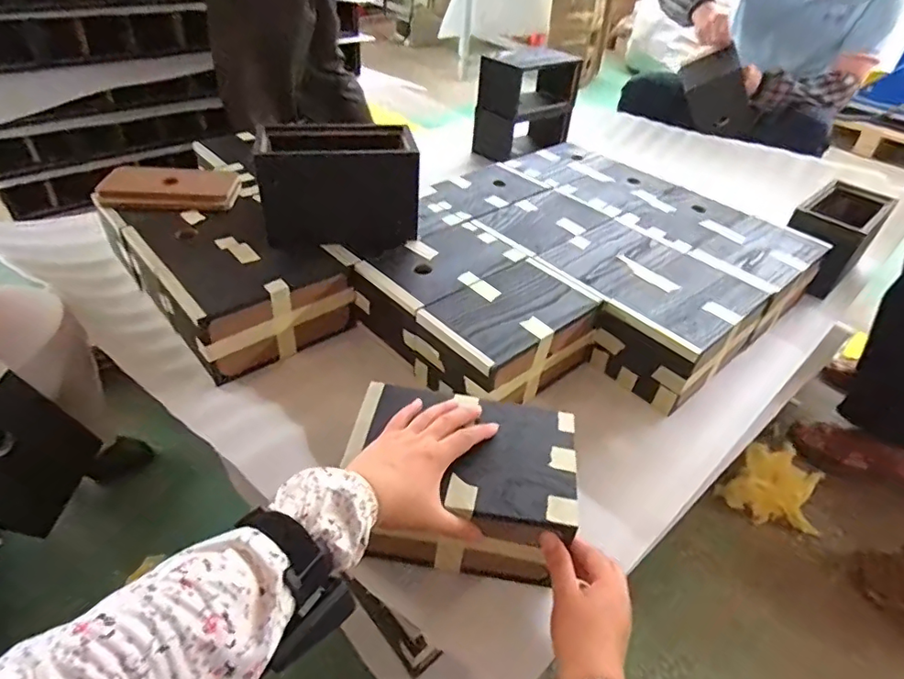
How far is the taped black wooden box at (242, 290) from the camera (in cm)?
80.0
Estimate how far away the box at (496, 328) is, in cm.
71.2
